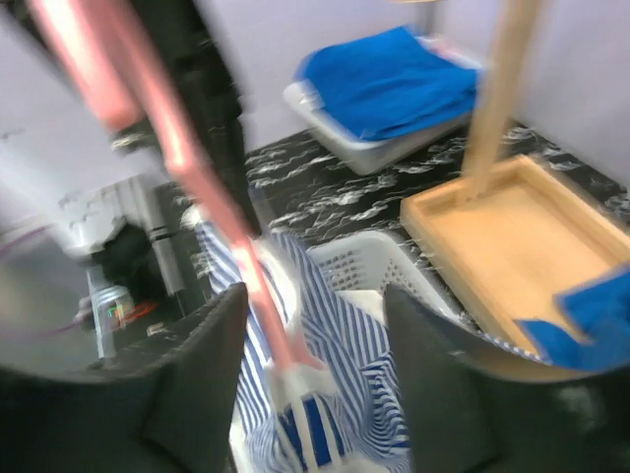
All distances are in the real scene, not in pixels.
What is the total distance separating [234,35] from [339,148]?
286 millimetres

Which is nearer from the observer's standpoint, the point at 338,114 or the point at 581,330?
the point at 581,330

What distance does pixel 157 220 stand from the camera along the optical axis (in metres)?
0.74

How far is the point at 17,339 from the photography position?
60.1 cm

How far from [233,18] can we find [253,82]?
4.93 inches

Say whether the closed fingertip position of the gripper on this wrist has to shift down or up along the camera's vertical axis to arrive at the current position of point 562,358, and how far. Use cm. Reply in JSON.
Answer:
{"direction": "down", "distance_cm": 12.0}

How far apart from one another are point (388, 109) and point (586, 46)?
323 millimetres

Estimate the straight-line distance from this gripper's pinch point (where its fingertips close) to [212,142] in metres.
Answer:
0.08

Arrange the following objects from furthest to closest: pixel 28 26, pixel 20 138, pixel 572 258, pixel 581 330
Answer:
pixel 20 138, pixel 572 258, pixel 581 330, pixel 28 26

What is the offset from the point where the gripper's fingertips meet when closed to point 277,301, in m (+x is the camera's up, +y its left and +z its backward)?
(-0.007, 0.017, -0.021)

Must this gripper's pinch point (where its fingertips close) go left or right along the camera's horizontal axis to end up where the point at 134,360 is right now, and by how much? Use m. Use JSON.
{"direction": "left", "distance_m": 0.035}

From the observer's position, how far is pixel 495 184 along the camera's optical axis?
659 mm

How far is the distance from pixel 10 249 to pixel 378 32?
2.867 feet

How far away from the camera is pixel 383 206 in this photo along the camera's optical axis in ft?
2.25

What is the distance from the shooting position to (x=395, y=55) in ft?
2.48

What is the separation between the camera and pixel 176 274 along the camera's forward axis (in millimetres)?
646

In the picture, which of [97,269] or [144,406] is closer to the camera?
[144,406]

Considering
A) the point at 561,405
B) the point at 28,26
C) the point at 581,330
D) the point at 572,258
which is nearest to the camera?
the point at 561,405

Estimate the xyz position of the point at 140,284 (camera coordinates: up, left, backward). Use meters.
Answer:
(-0.066, 0.271, -0.582)

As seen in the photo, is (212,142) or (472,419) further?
(212,142)

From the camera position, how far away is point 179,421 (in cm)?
7.5

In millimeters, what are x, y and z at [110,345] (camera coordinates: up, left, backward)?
(-156, 310, -570)

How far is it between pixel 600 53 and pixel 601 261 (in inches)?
12.81

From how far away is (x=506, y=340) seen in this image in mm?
471

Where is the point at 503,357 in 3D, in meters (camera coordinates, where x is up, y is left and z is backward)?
(-0.024, -0.038, -0.078)

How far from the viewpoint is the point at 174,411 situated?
0.07 meters

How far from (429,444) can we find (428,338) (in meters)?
0.02
